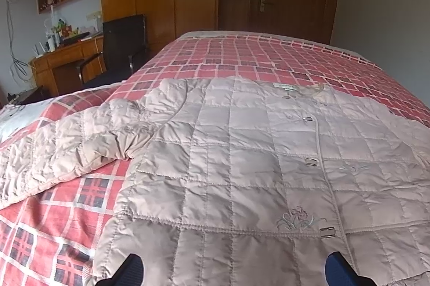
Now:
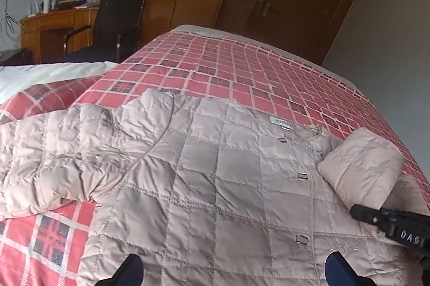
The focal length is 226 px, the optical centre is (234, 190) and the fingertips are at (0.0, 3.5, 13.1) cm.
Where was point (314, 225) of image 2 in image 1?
[322, 152]
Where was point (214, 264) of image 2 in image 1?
[230, 182]
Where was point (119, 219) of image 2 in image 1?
[150, 159]
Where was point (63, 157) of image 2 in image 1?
[101, 133]
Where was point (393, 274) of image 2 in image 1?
[412, 189]
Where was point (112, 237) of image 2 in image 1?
[144, 172]
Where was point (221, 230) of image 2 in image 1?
[234, 157]
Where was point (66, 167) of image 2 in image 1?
[104, 136]
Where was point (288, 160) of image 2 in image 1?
[293, 109]
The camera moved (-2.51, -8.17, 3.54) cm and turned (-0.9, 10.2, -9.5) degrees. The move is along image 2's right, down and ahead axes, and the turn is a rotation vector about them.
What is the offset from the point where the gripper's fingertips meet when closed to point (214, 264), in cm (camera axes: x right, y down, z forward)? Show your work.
In image 1: (230, 182)
Lens distortion: small
Without the rotation = (230, 182) rotated by (0.9, -10.2, 9.5) degrees = (191, 174)
Parallax in y = 174 − 264 = -90 px
Pixels from centre = 174 − 190 = -16 px
Depth = (focal length × move down − pixels from centre × move ahead) ÷ parallax = (226 × (-8.17) − (-16) × 3.54) ÷ (-90) = (-1846.42 − (-56.64)) ÷ (-90) = -1789.78 ÷ (-90) = 19.9 cm
Right of the camera ≈ -1.9 cm
Down from the camera ≈ 6.9 cm
Offset = (right, down, depth) − fingertips = (-1.9, 6.9, 19.9) − (0.0, 3.5, 13.1) = (-1.9, 3.4, 6.8) cm
Between the fingers? no
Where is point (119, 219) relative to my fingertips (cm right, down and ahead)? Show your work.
In image 1: (150, 159)
Lens distortion: too large to triangulate
Depth by eye ≈ 18.3 cm
Right of the camera ≈ -10.3 cm
Down from the camera ≈ 2.6 cm
Offset = (right, down, depth) − fingertips = (-10.3, 2.6, 18.3) − (0.0, 3.5, 13.1) = (-10.3, -0.9, 5.2) cm
Between the fingers? no
